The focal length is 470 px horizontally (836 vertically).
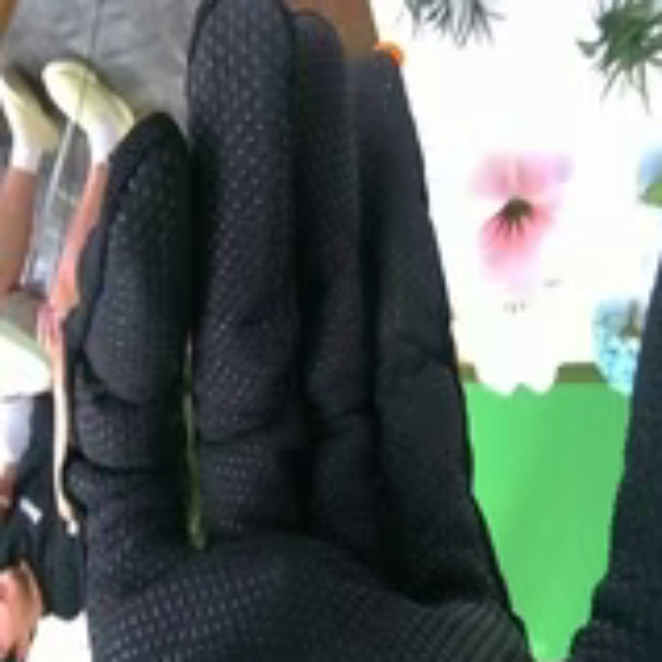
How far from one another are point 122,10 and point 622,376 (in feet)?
4.77

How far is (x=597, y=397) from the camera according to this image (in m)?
1.18

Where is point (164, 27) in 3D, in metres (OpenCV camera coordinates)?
(-0.510, -0.523, 1.404)

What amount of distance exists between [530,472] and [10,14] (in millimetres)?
1275

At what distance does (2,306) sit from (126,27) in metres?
0.80

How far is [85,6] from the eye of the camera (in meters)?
1.36

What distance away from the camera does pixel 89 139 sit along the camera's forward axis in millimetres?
1679

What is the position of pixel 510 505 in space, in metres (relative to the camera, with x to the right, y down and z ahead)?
(0.458, 0.252, 1.229)

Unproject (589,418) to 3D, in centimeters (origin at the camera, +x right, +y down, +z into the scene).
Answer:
(63.6, 12.1, 118.4)

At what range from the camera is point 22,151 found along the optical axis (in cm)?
161.3

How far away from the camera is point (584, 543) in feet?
3.76

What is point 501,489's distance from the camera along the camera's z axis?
1244 mm

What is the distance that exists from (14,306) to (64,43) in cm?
61.2

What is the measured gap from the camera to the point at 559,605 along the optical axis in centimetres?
114.5

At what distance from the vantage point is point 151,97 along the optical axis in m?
1.59

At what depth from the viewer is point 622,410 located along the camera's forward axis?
1.16 metres
